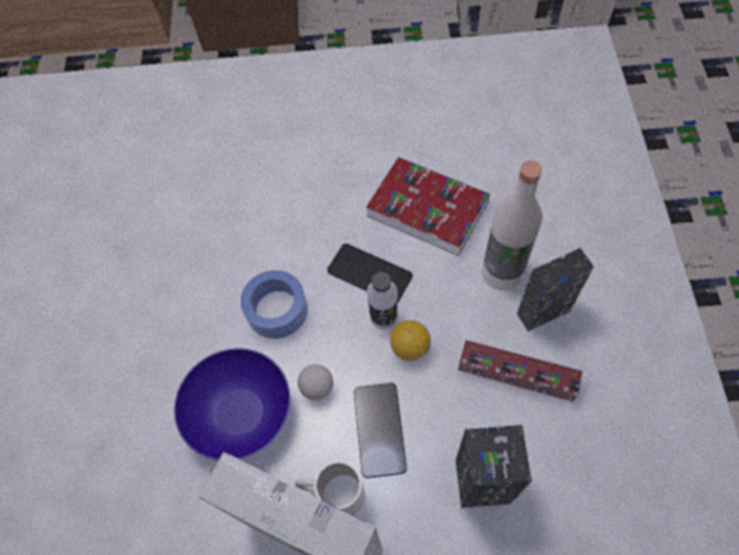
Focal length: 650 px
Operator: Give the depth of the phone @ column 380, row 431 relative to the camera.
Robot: about 104.3 centimetres
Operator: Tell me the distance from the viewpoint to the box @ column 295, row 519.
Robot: about 72.8 centimetres
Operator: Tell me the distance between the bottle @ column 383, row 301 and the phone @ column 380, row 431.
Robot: about 21.2 centimetres
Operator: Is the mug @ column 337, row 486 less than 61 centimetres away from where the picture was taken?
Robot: no
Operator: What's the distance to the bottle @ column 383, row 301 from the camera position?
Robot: about 104.8 centimetres
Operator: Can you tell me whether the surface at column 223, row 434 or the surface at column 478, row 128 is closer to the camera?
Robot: the surface at column 223, row 434
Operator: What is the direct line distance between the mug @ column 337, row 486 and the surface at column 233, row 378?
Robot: about 25.6 centimetres
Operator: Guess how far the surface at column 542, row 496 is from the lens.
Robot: about 98.9 centimetres
